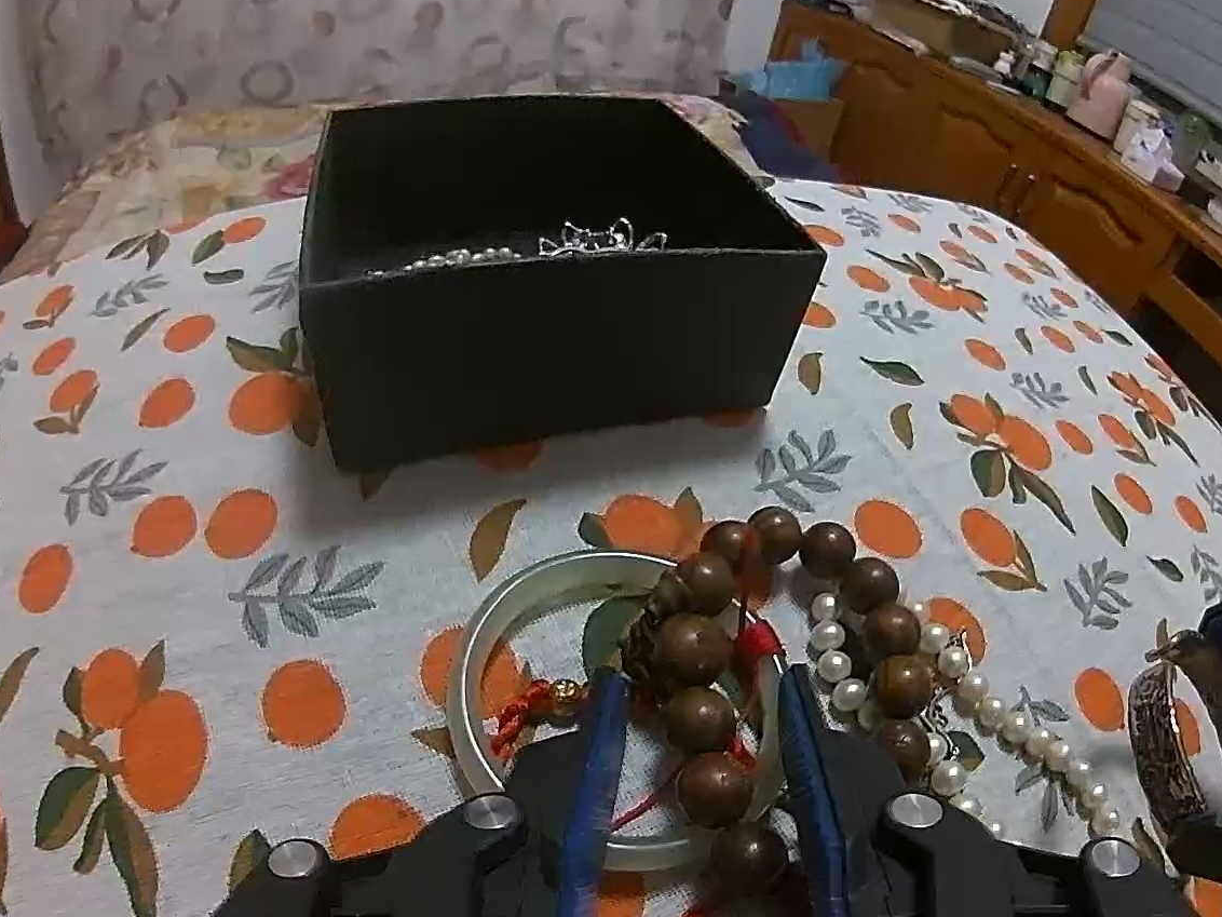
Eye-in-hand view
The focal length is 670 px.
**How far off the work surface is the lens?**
5.1 in

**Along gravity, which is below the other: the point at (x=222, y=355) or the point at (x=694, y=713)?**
The point at (x=222, y=355)

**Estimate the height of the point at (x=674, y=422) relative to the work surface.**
0.0 in

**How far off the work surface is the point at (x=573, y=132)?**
1.7 in

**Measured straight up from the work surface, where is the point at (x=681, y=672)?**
0.7 in

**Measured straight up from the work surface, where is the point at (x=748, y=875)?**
0.7 in

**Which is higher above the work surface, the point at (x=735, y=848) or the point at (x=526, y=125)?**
The point at (x=526, y=125)

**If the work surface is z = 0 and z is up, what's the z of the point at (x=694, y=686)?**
0.7 in

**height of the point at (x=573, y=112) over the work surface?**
2.1 in

